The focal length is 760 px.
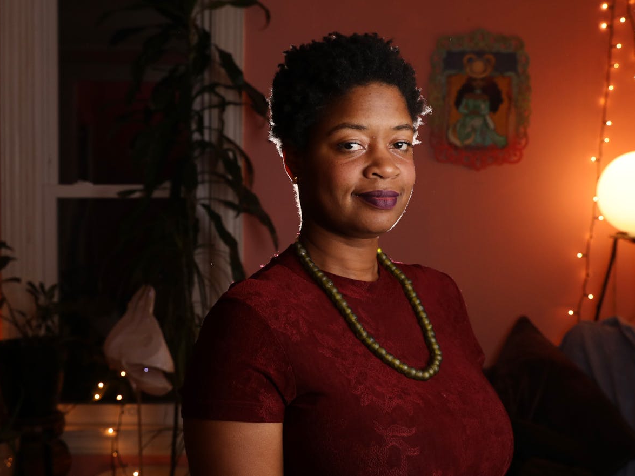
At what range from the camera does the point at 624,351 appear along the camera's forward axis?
2752 millimetres

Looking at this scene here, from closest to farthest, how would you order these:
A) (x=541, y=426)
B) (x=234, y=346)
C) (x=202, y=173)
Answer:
(x=234, y=346), (x=541, y=426), (x=202, y=173)

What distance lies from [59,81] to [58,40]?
0.56 ft

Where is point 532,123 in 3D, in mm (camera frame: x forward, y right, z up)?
(3119, 877, 467)

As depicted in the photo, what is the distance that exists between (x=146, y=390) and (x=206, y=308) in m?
0.43

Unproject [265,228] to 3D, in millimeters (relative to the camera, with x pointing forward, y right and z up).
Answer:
(3109, -215, 40)

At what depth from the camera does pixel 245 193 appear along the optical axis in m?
2.85

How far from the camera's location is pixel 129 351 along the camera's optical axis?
102 inches

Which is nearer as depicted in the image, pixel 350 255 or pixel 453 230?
pixel 350 255

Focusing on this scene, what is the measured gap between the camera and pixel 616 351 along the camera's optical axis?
2762 mm

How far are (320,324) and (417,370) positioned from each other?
154 millimetres

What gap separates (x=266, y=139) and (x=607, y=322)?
4.90 feet

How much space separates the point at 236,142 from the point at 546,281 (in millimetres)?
1392

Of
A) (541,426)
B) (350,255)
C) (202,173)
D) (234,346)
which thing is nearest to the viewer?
(234,346)

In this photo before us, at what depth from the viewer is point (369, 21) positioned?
121 inches

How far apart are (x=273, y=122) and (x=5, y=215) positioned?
225 cm

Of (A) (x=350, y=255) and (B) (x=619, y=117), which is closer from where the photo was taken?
(A) (x=350, y=255)

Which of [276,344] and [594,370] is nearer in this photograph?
[276,344]

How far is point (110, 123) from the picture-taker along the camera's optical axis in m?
3.24

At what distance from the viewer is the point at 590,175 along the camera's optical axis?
3.14 m

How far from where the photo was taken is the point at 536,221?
10.3 ft

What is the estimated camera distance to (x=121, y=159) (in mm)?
3262

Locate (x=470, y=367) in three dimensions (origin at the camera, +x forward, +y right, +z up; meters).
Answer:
(1.18, 0.24, -0.20)
